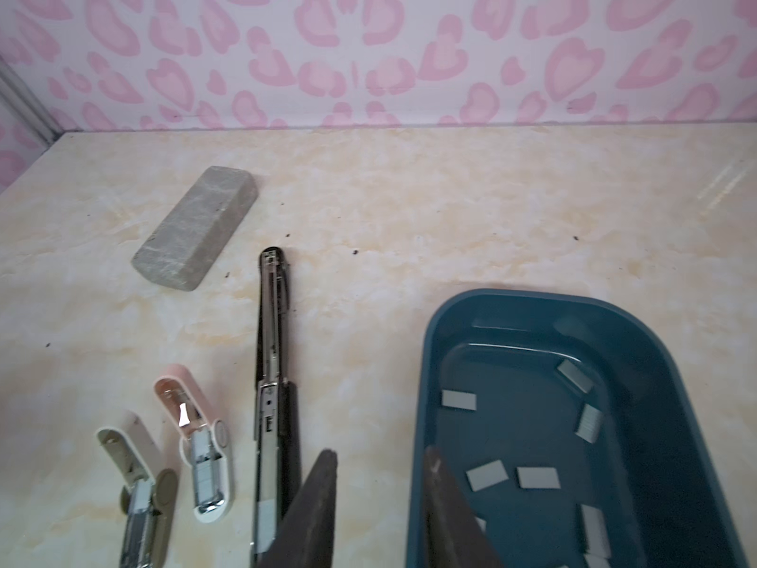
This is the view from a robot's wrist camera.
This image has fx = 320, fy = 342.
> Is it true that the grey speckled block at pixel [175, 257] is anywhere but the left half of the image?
No.
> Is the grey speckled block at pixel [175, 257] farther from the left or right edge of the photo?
Right.
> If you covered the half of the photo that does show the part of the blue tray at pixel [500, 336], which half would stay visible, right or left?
Left.
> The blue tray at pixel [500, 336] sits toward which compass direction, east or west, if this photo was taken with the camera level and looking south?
West.
